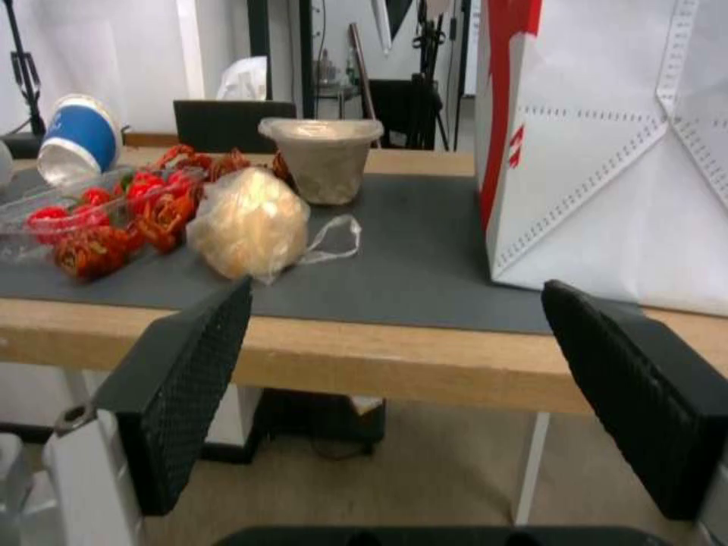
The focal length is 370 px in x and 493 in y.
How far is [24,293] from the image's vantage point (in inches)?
10.75

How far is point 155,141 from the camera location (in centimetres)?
85.8

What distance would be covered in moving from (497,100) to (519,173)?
64 millimetres

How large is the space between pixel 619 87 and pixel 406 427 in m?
1.191

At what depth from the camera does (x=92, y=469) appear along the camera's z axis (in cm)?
6.4

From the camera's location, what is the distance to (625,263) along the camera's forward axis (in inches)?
10.15

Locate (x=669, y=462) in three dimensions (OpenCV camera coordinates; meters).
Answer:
(0.062, 0.029, 0.075)

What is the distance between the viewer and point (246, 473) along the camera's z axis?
3.744 feet

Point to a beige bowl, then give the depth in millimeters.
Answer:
[322, 155], 401 millimeters

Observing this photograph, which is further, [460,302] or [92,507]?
[460,302]

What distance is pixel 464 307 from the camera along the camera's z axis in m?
0.259

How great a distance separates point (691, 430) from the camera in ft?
0.229

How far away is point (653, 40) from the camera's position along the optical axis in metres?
0.226

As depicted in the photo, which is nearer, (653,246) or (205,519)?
(653,246)

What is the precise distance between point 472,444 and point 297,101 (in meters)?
1.103

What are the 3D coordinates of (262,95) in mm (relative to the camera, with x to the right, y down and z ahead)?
(-224, -285, 789)

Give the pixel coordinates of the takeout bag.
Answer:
[606,152]

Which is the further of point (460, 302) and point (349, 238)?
point (349, 238)

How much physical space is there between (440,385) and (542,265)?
0.115 meters
